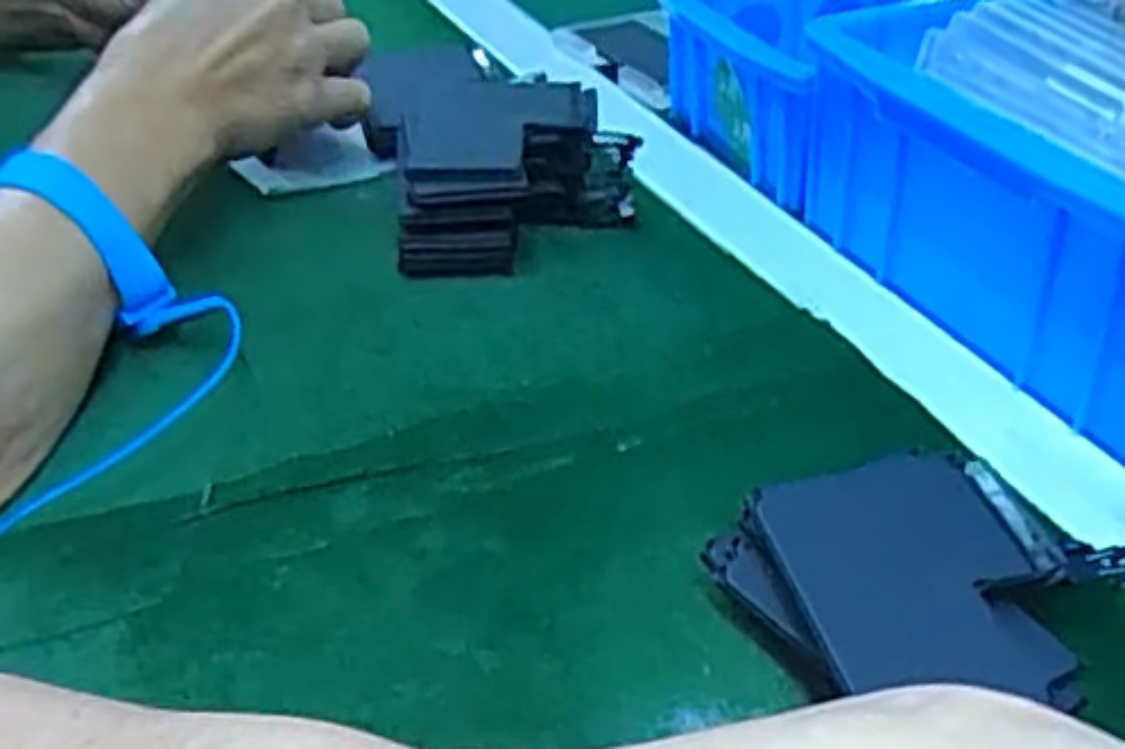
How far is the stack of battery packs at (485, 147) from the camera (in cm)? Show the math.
Edges: (365, 138), (640, 140)
Physical size ≈ 11.4 cm
Apparent size = √((640 - 365)² + (140 - 138)²) = 275 px
Focal length ≈ 1250 px
Depth = focal length · physical size / apparent size = 1250 · 11.4 / 275 = 51.8 cm
